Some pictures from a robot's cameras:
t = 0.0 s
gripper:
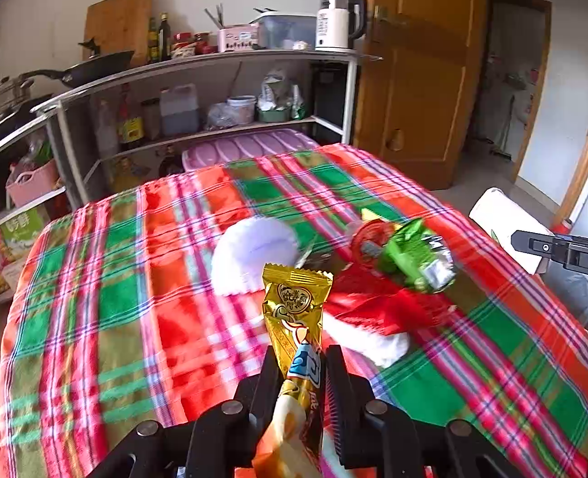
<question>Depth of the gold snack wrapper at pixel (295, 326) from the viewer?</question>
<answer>10.1 cm</answer>
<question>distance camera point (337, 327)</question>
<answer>17.9 cm</answer>
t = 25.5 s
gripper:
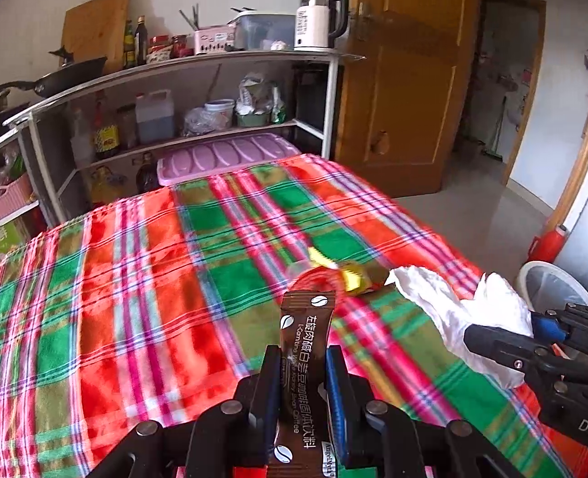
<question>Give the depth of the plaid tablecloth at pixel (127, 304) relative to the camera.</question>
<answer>20.9 cm</answer>
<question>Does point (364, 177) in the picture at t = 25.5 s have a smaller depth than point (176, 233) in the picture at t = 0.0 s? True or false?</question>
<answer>false</answer>
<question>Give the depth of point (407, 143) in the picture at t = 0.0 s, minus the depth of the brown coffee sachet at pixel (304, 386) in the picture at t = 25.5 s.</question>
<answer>120.5 cm</answer>
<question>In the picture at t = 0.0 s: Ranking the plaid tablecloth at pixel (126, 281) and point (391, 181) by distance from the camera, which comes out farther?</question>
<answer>point (391, 181)</answer>
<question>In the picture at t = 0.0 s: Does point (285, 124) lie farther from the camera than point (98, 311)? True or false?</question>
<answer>true</answer>
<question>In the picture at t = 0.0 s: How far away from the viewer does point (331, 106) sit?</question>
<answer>116.8 cm</answer>
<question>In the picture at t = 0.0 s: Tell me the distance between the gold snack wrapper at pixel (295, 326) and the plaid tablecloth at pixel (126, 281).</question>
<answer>20.7 cm</answer>
